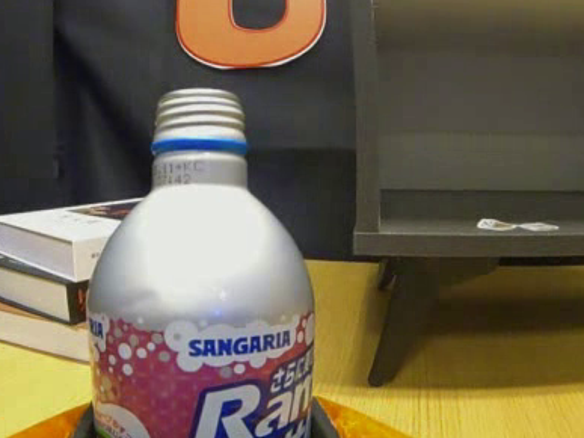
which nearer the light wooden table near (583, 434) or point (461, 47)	light wooden table near (583, 434)
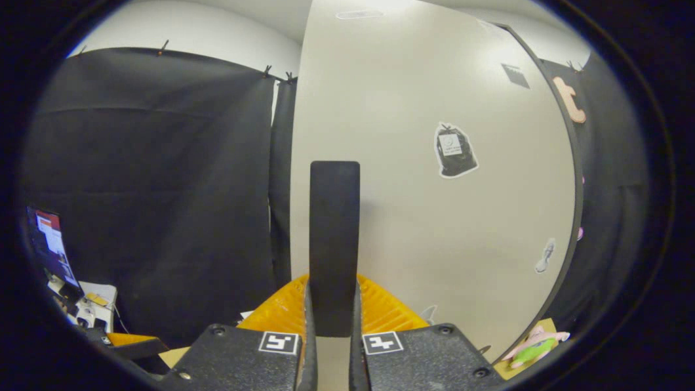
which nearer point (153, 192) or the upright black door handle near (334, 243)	upright black door handle near (334, 243)
